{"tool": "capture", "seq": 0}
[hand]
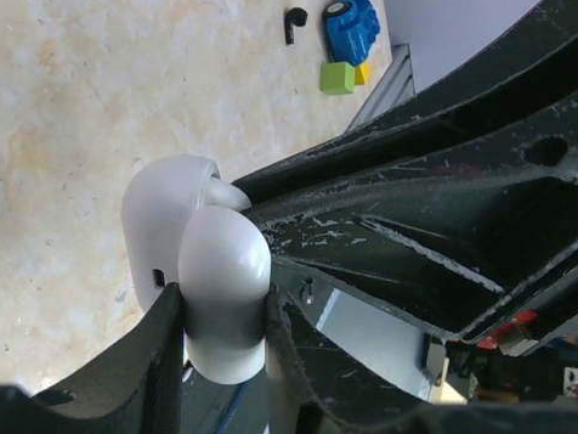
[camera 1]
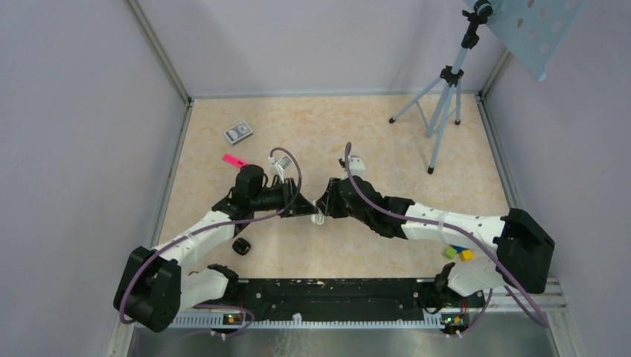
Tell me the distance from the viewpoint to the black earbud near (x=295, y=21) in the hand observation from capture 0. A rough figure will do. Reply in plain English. Maybe 45 cm.
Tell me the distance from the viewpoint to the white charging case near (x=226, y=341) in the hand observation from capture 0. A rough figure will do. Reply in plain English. The camera is 13 cm from the white charging case near (x=226, y=341) in the hand observation from capture 0.
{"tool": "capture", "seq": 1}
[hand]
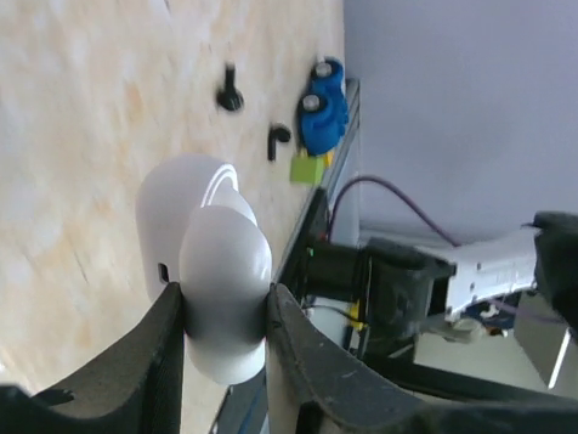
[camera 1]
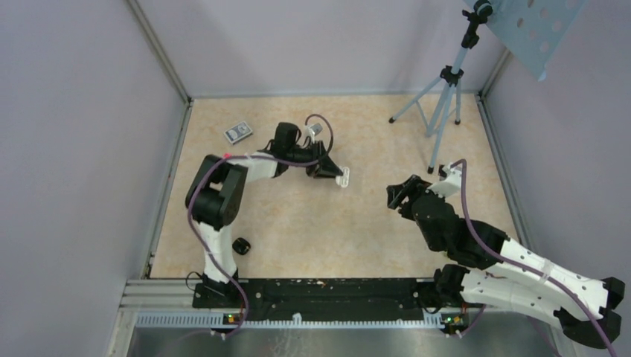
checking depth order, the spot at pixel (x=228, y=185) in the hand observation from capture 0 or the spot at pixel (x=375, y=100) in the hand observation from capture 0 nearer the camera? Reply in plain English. The spot at pixel (x=228, y=185) in the hand observation from capture 0 is nearer the lens.
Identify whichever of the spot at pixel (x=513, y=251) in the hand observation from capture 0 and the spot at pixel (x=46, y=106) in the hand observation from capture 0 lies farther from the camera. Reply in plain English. The spot at pixel (x=46, y=106) in the hand observation from capture 0 lies farther out.
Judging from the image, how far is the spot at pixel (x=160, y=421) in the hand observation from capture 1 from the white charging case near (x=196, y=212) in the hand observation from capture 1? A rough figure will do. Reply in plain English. I get 6 cm.
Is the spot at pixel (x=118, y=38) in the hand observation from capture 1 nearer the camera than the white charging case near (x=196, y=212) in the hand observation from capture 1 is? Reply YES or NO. NO
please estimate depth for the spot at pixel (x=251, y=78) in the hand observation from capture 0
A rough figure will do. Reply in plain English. 41 cm or so.
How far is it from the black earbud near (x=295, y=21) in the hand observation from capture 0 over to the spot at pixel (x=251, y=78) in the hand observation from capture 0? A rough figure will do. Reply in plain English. I get 8 cm.
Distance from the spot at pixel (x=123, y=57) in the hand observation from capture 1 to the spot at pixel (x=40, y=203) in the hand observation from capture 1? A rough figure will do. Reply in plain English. Approximately 8 cm.
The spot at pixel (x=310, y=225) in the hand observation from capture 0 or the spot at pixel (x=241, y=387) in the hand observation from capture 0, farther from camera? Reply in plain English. the spot at pixel (x=241, y=387) in the hand observation from capture 0
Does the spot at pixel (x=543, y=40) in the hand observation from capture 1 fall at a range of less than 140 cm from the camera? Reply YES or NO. YES
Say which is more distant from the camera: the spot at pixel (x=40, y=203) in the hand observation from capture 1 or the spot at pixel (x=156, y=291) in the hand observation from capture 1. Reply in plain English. The spot at pixel (x=40, y=203) in the hand observation from capture 1 is further.
